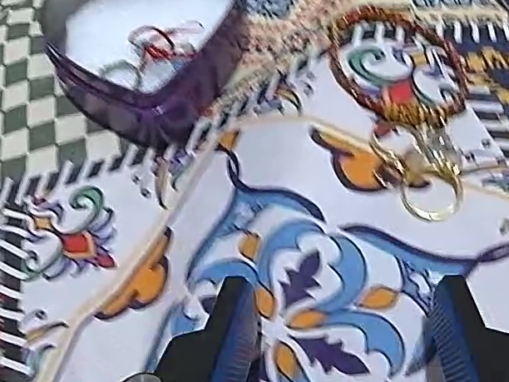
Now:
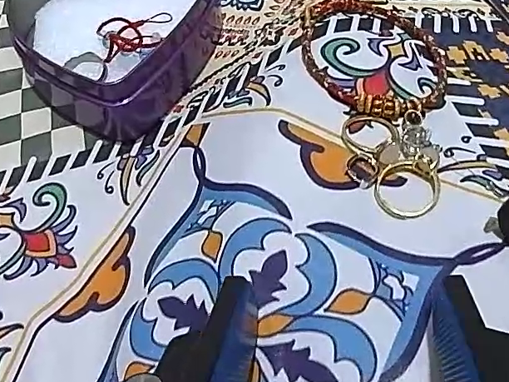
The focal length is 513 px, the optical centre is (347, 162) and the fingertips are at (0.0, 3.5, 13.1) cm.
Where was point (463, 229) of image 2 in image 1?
[484, 230]
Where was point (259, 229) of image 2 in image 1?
[293, 230]
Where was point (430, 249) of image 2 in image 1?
[453, 248]
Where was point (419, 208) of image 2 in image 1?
[443, 210]
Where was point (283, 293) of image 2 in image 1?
[316, 290]
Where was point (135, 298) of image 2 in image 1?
[176, 296]
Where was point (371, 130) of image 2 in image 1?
[397, 135]
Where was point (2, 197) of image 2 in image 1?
[39, 201]
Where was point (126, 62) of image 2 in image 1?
[158, 71]
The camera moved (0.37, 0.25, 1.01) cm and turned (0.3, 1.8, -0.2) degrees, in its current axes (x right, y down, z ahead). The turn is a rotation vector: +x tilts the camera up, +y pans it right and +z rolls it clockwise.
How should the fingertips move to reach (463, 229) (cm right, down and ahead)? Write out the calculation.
In image 1: (484, 230)
Lens distortion: small
Corrected for the turn = (484, 230) rotated by (-0.3, -1.8, 0.2) degrees = (467, 233)
Parallax in x = 467 − 463 = 4 px, too small to triangulate
Depth ≈ 14.7 cm
Right of the camera = (x − centre x) × depth ÷ focal length = (463 − 347) × 14.7 ÷ 513 = 3.3 cm
Down from the camera = (y − centre y) × depth ÷ focal length = (229 − 162) × 14.7 ÷ 513 = 1.9 cm
Offset = (right, down, depth) − fingertips = (3.3, 1.9, 14.7) − (0.0, 3.5, 13.1) = (3.3, -1.6, 1.6) cm
Would closing now pinch that exact spot? no
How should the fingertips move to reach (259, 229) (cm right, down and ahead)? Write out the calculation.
In image 1: (293, 230)
Lens distortion: too large to triangulate
Depth ≈ 14.0 cm
Right of the camera = (x − centre x) × depth ÷ focal length = (259 − 347) × 14.0 ÷ 513 = -2.4 cm
Down from the camera = (y − centre y) × depth ÷ focal length = (229 − 162) × 14.0 ÷ 513 = 1.8 cm
Offset = (right, down, depth) − fingertips = (-2.4, 1.8, 14.0) − (0.0, 3.5, 13.1) = (-2.4, -1.7, 0.9) cm
Would closing now pinch that exact spot? maybe
